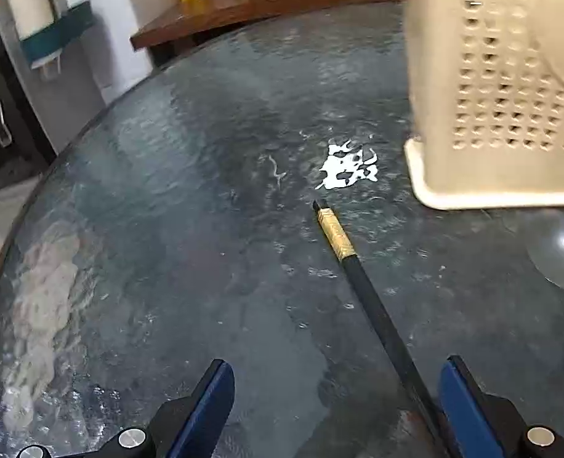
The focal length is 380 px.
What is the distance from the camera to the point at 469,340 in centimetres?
12.8

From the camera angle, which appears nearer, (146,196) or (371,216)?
(371,216)

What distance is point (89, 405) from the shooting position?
0.473 feet

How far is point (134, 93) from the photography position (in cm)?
39.8

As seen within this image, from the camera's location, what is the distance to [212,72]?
38.1cm

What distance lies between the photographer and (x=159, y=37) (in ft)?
2.281

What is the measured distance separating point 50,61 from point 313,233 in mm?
701

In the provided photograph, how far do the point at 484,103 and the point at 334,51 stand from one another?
0.863 feet

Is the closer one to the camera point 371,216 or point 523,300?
point 523,300

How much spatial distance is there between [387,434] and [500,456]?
0.060 m

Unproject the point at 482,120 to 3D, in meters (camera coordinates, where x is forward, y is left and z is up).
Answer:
(0.139, -0.082, 0.048)

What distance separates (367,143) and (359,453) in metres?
0.179

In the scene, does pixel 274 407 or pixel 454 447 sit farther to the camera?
pixel 274 407

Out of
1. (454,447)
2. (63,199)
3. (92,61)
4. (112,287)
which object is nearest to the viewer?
(454,447)

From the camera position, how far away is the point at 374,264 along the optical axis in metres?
0.164

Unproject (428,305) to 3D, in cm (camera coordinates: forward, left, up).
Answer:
(14.3, -5.9, -3.1)

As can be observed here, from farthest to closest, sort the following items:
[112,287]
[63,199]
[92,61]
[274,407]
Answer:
[92,61], [63,199], [112,287], [274,407]

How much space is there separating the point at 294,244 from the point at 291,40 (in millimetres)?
319

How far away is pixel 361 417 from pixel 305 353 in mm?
34

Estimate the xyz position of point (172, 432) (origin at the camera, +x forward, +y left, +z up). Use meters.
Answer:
(0.075, 0.027, -0.045)

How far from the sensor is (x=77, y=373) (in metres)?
0.158

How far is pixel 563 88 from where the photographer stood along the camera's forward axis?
0.382 feet

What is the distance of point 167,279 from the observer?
18.6cm
